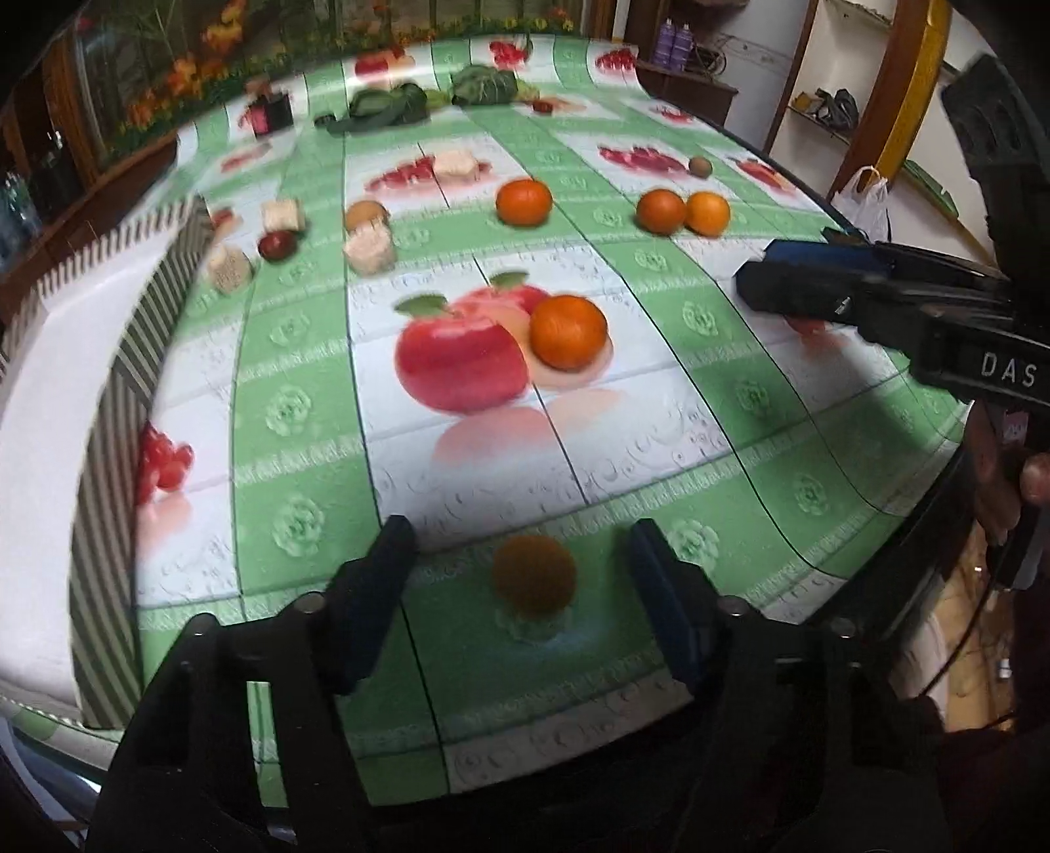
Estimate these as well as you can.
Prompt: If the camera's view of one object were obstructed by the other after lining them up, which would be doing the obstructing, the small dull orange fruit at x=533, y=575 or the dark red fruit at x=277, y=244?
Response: the small dull orange fruit

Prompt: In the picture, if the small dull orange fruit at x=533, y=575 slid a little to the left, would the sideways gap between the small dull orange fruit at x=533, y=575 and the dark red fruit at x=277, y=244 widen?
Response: no

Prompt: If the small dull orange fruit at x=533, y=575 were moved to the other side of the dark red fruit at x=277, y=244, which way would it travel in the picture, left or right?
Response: left

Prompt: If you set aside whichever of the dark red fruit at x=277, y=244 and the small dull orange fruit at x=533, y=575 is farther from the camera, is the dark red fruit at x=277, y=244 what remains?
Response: no

